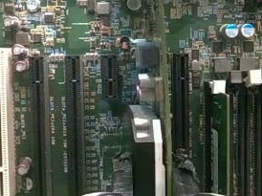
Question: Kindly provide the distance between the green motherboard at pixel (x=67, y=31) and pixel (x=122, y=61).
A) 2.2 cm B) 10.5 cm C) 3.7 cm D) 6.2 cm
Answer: C

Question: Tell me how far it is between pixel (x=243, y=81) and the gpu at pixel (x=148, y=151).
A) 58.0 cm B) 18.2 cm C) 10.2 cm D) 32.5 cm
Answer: C

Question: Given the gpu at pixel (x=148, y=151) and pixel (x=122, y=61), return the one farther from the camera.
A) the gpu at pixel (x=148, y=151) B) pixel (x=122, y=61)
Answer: B

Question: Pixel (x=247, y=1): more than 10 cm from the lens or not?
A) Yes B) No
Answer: A

